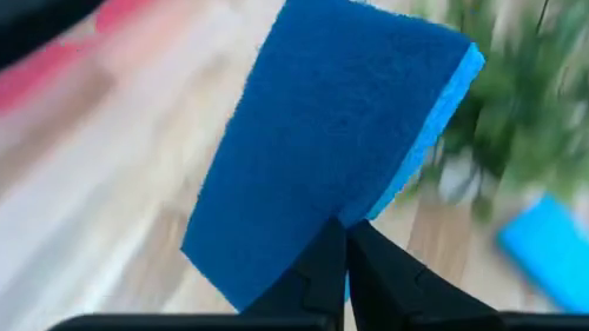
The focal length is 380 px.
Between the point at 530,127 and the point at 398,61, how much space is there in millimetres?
124

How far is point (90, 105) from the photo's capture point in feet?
0.985

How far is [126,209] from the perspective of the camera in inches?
10.16

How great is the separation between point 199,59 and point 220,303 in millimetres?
214

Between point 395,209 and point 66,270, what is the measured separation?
0.730 feet

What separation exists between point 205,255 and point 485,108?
155 mm

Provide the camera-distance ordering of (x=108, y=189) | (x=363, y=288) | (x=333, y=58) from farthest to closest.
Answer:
1. (x=108, y=189)
2. (x=333, y=58)
3. (x=363, y=288)

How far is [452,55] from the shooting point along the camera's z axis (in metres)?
0.088

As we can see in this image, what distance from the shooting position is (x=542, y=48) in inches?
7.53

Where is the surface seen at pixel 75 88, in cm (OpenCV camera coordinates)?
(-17.1, -6.0, 30.6)

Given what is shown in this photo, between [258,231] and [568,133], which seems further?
[568,133]

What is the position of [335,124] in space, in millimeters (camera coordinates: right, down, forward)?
(11, -11, 102)

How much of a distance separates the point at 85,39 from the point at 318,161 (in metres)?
0.317

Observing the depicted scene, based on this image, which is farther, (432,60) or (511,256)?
(511,256)

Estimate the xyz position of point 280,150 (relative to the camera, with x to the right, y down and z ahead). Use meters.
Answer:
(-0.004, -0.004, 0.110)

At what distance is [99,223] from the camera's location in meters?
0.250

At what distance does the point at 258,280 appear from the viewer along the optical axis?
0.372ft

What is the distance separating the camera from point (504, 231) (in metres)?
0.275

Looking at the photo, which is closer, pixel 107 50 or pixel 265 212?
pixel 265 212

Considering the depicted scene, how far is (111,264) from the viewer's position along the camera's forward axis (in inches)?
9.34

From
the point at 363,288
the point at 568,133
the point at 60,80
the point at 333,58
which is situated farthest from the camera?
the point at 60,80

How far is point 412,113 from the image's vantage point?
9.2cm
